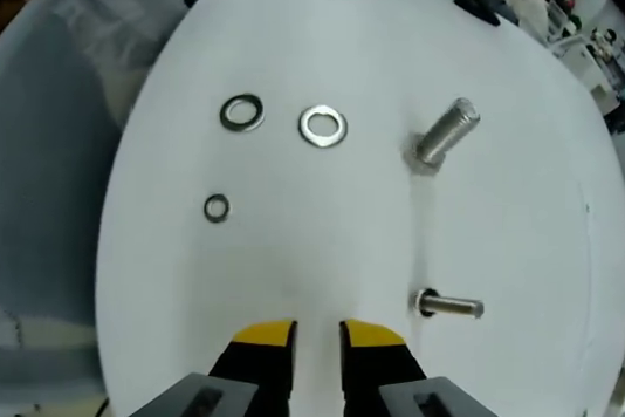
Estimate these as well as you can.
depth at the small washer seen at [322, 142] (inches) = 7
